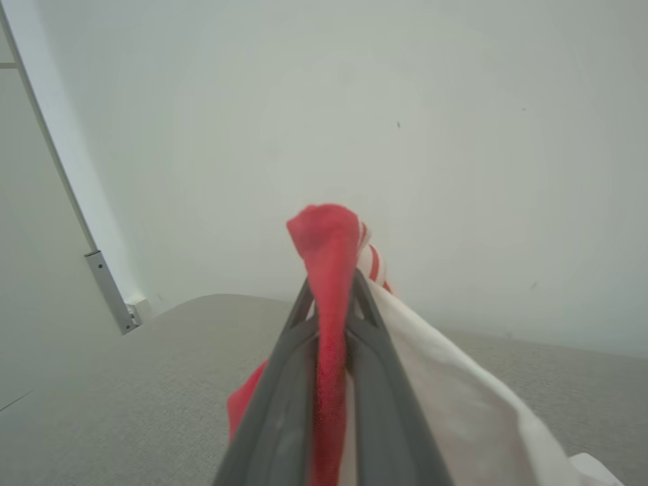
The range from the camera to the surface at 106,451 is 12.3 in.
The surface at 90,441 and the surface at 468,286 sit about 20.7 in from each other.
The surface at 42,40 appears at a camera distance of 36.1 in.
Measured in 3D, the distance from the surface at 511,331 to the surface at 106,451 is 21.5 in.
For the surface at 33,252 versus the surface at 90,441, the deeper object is the surface at 33,252.
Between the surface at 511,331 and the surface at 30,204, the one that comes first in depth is the surface at 511,331.
